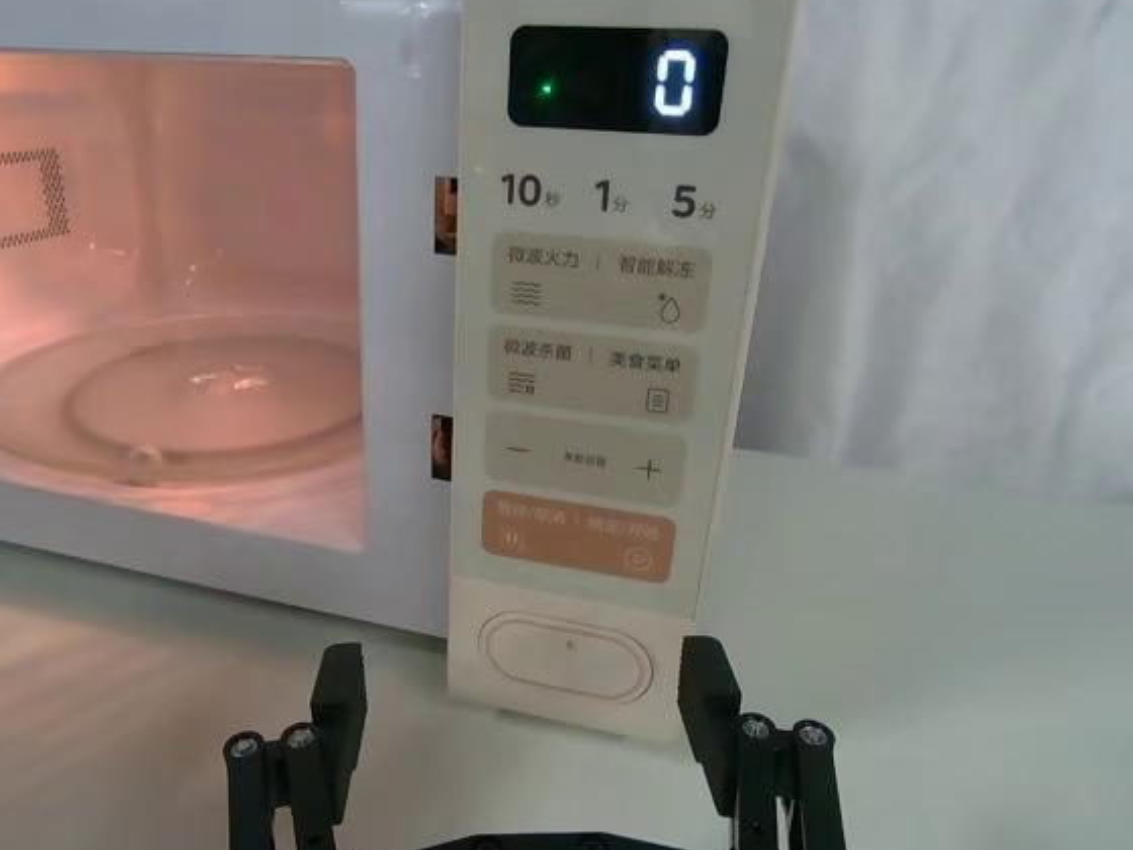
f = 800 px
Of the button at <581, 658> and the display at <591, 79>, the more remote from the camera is the button.
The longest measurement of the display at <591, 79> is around 5.2cm.
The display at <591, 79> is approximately 2.3cm in width.
